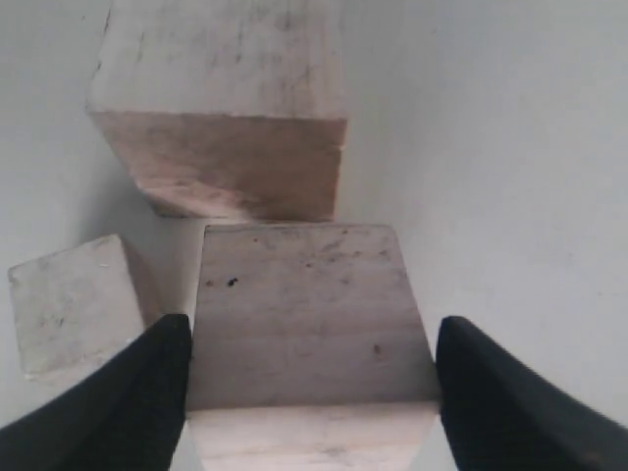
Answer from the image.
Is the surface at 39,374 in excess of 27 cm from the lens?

no

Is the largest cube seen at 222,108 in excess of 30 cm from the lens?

no

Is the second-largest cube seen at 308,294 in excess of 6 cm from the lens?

yes

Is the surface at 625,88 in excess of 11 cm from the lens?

yes

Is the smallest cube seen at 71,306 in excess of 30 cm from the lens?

no

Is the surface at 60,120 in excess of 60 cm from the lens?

no

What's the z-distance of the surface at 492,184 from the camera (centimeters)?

~22.7 cm

